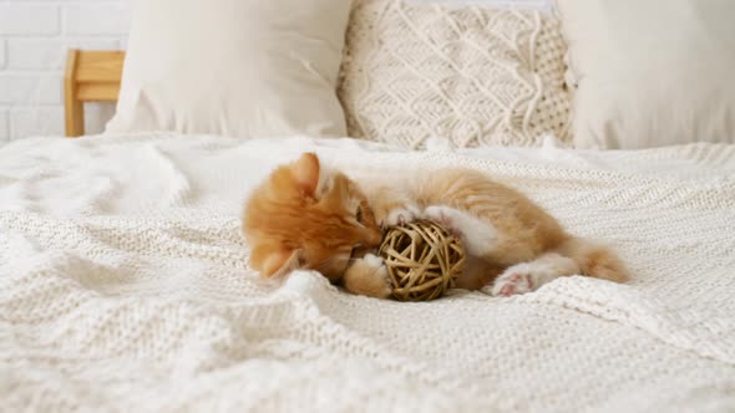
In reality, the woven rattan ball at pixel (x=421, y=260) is 7.0 centimeters wide.
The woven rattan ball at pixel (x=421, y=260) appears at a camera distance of 85.2 centimeters.
